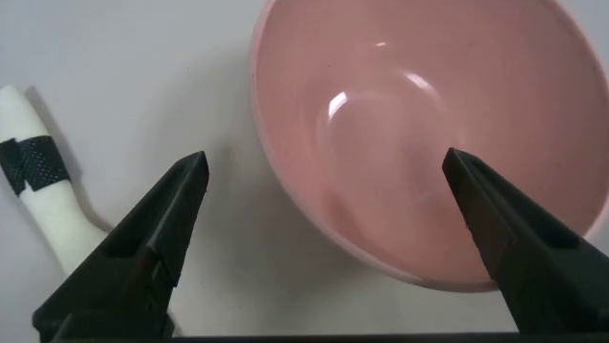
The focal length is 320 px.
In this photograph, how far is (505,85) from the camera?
16.3 centimetres

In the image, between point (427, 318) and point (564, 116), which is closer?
point (564, 116)

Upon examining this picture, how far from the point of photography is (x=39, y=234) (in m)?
0.160

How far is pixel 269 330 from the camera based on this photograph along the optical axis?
0.160 metres

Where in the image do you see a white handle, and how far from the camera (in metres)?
(36,190), 0.154 metres

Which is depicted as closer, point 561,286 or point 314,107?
point 561,286

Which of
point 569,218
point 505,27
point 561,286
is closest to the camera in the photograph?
point 561,286

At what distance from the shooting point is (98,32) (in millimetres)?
196

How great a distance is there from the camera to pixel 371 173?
182 millimetres

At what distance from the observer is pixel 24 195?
0.154 meters

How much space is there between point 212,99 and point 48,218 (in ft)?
0.344

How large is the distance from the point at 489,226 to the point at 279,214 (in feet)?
0.361

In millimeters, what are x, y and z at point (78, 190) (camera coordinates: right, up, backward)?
(-121, -10, -167)

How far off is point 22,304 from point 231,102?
147 millimetres

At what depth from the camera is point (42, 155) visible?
15.8 cm

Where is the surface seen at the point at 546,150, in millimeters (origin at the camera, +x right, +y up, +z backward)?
(110, 10, -142)

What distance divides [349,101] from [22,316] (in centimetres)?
19.9

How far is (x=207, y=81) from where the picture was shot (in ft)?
0.645
